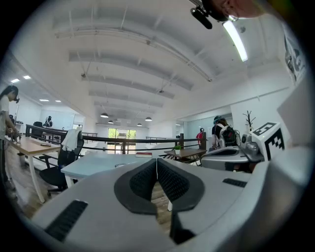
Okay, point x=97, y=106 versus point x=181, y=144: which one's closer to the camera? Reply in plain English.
Between point x=97, y=106 and point x=181, y=144, the one that comes first in depth is point x=181, y=144.

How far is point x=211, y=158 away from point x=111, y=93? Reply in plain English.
Between point x=211, y=158 and point x=111, y=93, the distance is 5.73 meters.

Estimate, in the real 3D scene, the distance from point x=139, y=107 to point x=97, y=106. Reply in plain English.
The distance separating point x=139, y=107 and point x=97, y=106 is roughly 3.52 meters.

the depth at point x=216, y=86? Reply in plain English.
Point x=216, y=86 appears at a camera distance of 2.58 meters.

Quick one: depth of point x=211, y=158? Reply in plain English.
The z-distance from the camera to point x=211, y=158 is 0.13 meters.

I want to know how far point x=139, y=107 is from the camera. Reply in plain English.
Point x=139, y=107 is at a depth of 6.29 meters.

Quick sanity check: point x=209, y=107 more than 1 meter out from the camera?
Yep

